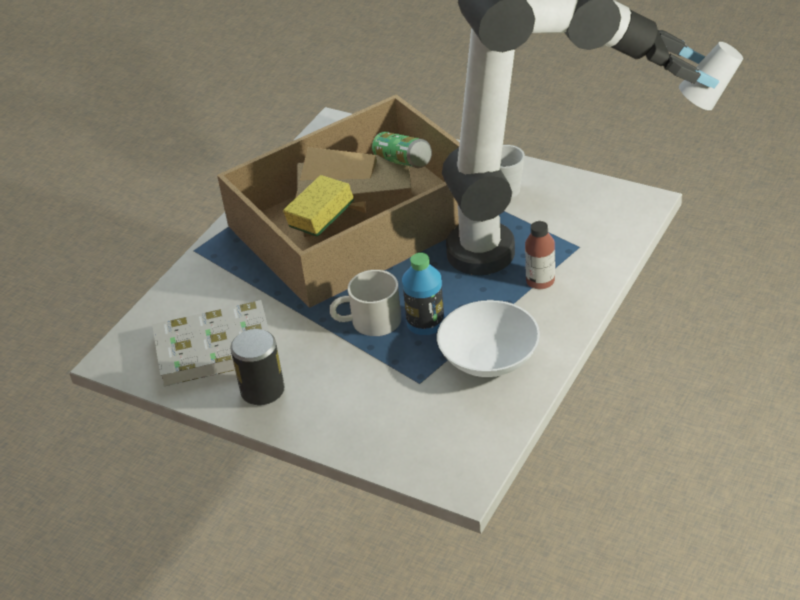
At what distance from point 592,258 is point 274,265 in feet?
1.871

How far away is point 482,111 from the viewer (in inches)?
89.23

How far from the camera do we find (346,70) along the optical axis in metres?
4.654

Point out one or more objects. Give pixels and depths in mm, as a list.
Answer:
- sponge (318, 205): 2440 mm
- book (203, 341): 2357 mm

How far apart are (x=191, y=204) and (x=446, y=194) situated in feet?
6.013

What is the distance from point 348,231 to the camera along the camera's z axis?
94.32 inches

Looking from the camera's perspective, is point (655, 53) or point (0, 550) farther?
point (0, 550)

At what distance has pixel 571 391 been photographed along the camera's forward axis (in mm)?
3462

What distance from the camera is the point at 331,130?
8.668 feet

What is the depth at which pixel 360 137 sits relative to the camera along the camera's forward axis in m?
2.694

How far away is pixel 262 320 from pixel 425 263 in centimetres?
31.2

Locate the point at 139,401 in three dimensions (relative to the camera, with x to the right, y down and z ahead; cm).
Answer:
(-43.5, 16.9, 231.4)

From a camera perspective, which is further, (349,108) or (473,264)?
(349,108)

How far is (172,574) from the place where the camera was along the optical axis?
3.142 metres

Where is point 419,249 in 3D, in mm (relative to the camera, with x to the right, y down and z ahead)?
(35, -92, 2520)

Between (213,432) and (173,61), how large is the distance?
277.5 centimetres

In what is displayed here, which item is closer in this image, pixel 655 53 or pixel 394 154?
pixel 655 53

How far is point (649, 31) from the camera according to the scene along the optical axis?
231.1 cm
